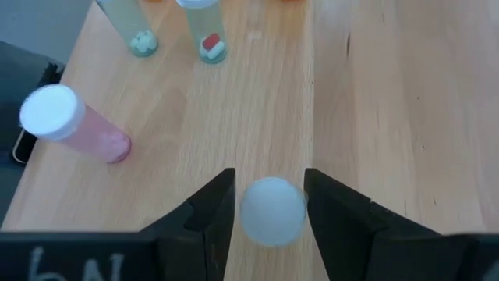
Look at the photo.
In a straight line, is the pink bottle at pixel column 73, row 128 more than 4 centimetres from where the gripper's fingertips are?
yes
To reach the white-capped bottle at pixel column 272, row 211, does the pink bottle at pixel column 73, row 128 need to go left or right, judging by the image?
right
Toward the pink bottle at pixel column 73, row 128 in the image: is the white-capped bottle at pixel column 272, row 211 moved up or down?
up
